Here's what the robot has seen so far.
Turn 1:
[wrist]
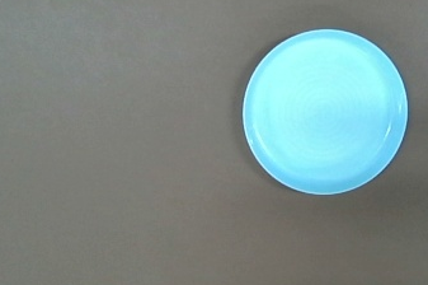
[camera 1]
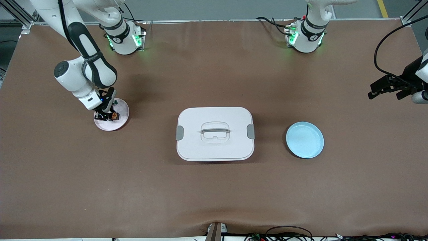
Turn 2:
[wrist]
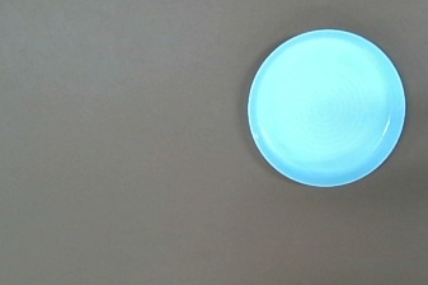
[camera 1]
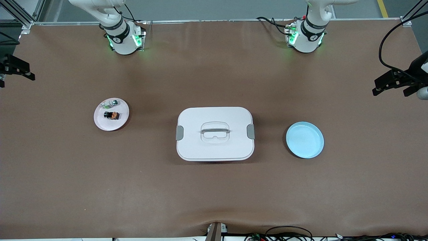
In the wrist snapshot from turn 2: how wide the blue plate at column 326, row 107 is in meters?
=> 0.19 m
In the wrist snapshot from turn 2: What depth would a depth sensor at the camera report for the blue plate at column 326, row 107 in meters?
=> 0.60 m
